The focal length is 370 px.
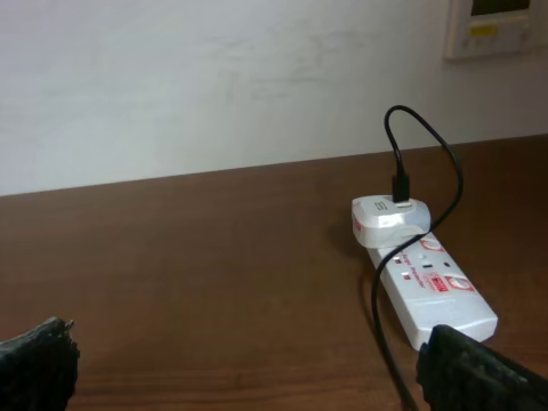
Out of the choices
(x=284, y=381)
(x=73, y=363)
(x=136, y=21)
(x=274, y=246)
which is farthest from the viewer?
(x=136, y=21)

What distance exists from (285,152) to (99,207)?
0.307 m

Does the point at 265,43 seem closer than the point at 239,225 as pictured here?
No

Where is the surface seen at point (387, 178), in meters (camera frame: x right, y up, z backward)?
(0.164, 0.039, -0.549)

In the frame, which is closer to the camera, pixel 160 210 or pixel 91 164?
pixel 160 210

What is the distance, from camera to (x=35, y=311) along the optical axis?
14.12 inches

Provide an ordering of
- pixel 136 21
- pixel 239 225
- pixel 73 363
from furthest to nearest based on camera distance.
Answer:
pixel 136 21, pixel 239 225, pixel 73 363

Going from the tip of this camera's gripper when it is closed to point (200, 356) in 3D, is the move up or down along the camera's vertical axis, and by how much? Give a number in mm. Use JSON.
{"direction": "down", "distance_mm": 89}

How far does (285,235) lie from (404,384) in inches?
8.35

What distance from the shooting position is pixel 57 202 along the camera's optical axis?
1.885 feet

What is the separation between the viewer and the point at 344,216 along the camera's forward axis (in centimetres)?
46.8

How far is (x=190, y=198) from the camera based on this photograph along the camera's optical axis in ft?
1.795

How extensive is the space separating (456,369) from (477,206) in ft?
1.430

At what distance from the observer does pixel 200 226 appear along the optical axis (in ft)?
1.562

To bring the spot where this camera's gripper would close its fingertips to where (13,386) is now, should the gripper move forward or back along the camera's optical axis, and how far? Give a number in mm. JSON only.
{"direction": "back", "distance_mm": 26}

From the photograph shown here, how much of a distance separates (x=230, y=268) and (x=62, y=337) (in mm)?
312

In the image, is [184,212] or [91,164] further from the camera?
[91,164]

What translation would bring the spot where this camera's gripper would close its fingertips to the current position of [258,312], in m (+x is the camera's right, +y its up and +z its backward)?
(-0.008, -0.063, -0.243)

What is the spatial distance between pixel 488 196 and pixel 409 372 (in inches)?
11.82

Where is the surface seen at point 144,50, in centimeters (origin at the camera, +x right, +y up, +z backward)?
(-18.8, 22.4, -52.3)

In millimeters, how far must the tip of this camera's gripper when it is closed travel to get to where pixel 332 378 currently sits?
209

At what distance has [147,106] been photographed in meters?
0.563

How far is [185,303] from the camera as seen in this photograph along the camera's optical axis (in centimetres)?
35.5

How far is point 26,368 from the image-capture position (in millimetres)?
72

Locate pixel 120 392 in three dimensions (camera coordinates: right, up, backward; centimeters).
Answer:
(-11.8, -14.3, -27.5)

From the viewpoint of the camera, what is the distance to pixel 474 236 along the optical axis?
1.354 feet

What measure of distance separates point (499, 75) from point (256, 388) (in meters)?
0.585
